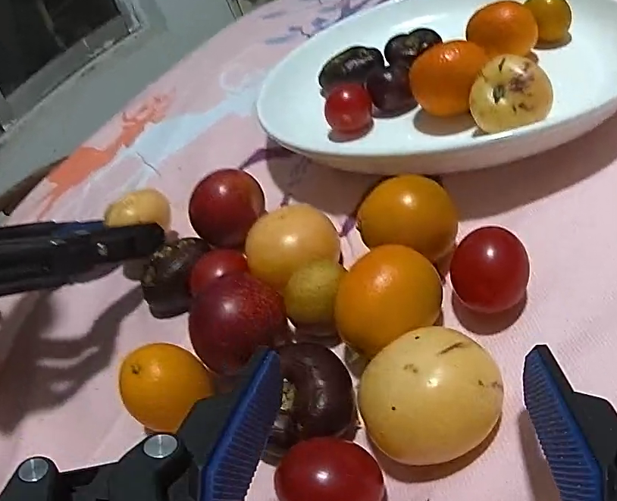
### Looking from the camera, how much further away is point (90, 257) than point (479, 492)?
3.6 in

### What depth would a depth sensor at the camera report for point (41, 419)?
8.2 in

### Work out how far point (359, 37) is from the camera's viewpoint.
14.0 in

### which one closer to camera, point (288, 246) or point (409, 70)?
point (288, 246)

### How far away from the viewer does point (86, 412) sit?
7.9 in

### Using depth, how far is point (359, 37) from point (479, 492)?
13.5 in

